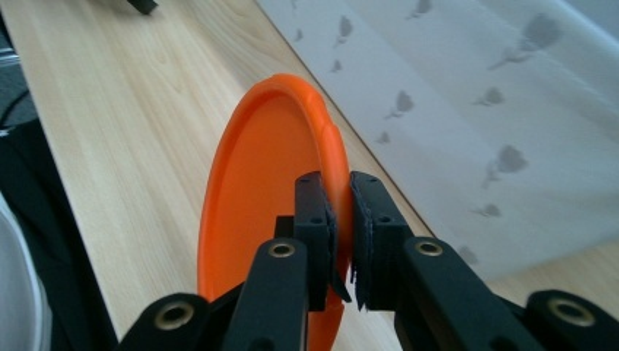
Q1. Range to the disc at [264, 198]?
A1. About 18.9 cm.

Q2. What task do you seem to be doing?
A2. Picking up or moving an orange disc

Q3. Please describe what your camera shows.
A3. Black gripper jaws hold an orange, round, plate-like object by its edge over a light wooden surface, beside a white sheet with a grey floral pattern.

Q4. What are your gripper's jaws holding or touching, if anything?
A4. The rim of an orange disc

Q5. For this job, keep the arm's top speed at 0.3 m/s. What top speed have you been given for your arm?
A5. The arm's top speed is 0.3 m/s.

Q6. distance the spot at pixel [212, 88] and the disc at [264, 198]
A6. About 21.1 cm.

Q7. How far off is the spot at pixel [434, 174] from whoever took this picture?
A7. About 27.1 cm.

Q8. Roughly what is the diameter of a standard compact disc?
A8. About 12 cm

